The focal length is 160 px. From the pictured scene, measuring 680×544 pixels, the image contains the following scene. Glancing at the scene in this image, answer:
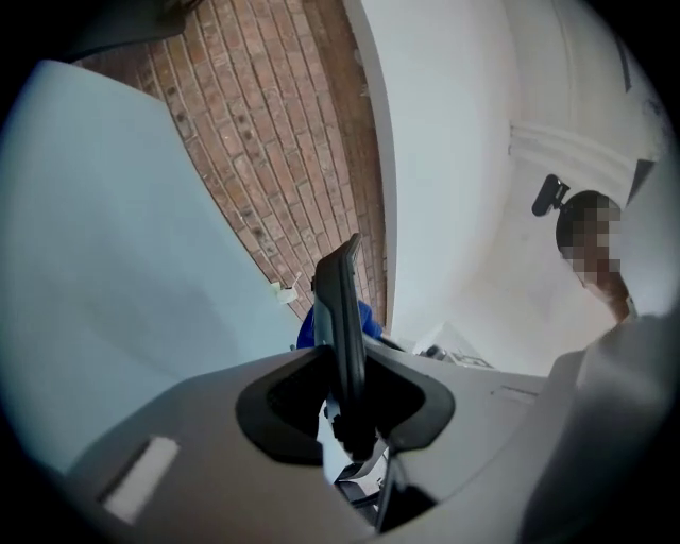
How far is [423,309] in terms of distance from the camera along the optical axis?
4.935ft

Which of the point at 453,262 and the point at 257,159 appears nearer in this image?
the point at 257,159

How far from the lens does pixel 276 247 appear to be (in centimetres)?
69.1

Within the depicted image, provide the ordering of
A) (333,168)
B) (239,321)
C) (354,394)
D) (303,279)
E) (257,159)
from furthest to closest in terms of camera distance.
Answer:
(303,279), (333,168), (257,159), (239,321), (354,394)

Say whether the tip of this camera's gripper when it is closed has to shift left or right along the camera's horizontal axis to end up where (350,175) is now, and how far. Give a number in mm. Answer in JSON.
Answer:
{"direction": "right", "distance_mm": 40}

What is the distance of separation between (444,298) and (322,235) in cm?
159.0

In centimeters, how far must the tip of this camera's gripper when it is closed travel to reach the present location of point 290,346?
60.1

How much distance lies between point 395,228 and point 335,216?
305 millimetres

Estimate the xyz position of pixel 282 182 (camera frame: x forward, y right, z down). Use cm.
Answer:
(54.5, -21.5, -33.4)

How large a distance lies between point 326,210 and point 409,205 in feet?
1.271

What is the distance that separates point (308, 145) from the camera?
50.1cm

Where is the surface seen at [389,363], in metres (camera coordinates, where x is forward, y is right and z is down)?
(0.079, 0.028, 0.052)

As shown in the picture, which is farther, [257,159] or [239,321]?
[257,159]

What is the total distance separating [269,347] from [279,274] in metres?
0.415

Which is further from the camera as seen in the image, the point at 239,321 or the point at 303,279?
the point at 303,279

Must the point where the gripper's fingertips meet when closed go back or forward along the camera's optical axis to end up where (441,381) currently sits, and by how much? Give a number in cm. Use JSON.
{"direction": "back", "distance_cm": 5.5}

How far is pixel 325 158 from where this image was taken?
1.826 feet

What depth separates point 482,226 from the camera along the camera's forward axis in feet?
3.747

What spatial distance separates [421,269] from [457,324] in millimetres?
1279

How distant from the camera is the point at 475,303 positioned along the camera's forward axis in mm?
1619

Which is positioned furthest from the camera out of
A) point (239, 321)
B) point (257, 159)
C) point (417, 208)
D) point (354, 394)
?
point (417, 208)

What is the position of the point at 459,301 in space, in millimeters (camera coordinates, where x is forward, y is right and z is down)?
(1804, 1584, 409)

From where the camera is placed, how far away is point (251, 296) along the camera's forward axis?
0.494m

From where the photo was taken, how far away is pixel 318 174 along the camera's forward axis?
22.99 inches

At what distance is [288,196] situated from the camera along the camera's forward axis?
587 millimetres

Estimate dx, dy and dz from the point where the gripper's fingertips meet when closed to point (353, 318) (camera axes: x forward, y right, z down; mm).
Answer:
(-15, 1, -24)

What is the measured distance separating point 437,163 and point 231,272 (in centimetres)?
94.9
